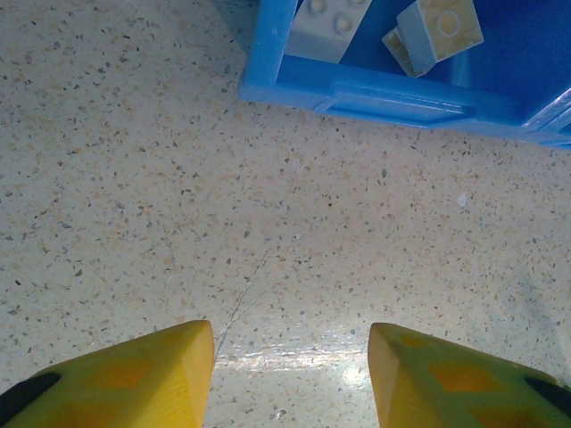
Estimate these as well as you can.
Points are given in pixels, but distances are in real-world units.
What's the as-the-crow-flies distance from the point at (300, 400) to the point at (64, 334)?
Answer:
~14.5 centimetres.
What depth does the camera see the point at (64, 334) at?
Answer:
~18.4 centimetres.
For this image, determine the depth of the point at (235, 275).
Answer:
~20.4 centimetres.
